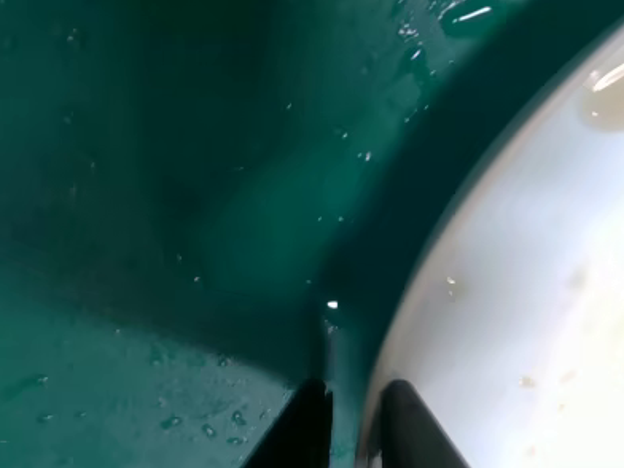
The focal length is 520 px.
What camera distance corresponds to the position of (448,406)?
0.340ft

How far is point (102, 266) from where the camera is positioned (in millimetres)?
87

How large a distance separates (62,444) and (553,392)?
0.097 meters

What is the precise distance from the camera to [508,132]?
0.268ft

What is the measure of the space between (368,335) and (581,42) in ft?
0.200

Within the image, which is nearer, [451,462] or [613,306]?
[451,462]

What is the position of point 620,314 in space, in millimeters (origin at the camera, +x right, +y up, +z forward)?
(60, -16, 96)

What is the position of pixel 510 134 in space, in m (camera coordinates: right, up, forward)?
(0.033, 0.016, 0.082)

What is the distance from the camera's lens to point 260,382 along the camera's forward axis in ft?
0.327

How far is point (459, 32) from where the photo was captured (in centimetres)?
7.4

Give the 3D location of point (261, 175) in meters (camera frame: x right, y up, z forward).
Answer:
(-0.008, 0.009, 0.082)

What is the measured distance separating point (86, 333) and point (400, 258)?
2.19 inches

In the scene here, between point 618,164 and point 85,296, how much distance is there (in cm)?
9.3

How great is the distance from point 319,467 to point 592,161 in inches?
2.58

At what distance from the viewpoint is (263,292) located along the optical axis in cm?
9.1

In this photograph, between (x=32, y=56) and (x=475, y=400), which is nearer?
(x=32, y=56)

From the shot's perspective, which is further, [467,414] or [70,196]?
[467,414]

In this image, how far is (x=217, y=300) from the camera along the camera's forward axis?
0.300ft

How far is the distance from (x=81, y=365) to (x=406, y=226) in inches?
2.46

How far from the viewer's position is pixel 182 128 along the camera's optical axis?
7.8 centimetres

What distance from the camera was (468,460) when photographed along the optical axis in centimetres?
11.1
